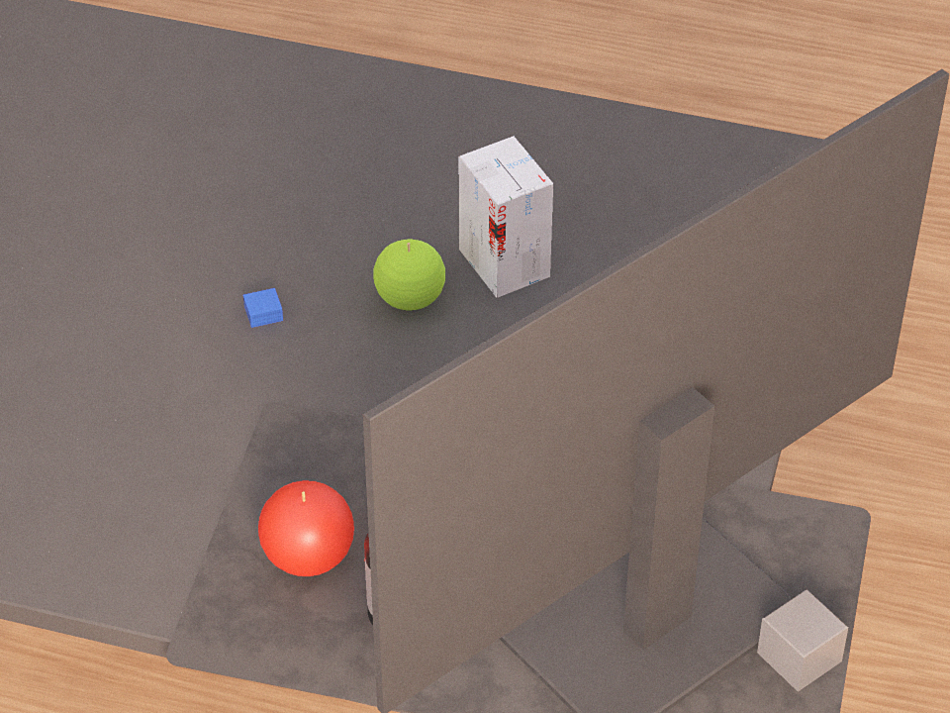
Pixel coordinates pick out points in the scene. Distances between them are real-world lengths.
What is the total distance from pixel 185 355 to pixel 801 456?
109.3cm

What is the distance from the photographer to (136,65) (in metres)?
2.557

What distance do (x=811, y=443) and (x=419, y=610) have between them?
1.412 m

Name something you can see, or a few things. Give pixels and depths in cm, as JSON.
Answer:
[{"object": "block", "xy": [262, 307], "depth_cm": 229.5}, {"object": "cube", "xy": [802, 640], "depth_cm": 198.9}]

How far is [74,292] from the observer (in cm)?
233.0

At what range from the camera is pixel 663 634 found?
2.039 m

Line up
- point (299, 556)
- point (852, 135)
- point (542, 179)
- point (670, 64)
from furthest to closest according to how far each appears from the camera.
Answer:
point (670, 64) > point (542, 179) > point (299, 556) > point (852, 135)

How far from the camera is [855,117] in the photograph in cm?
355.3

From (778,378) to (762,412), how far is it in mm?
34

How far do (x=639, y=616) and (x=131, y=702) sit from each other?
1.022 meters

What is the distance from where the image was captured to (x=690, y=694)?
2.010 m

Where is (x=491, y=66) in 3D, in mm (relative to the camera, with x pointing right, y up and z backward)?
(25, 435, -3629)

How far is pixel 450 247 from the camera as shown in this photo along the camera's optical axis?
2.373 m

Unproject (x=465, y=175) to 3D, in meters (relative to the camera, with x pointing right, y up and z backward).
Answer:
(-0.009, 0.170, -2.282)

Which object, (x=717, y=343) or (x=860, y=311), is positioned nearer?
(x=717, y=343)

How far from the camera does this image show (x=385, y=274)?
2277 mm

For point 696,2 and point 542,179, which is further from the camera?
point 696,2

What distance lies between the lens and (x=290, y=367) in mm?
2264
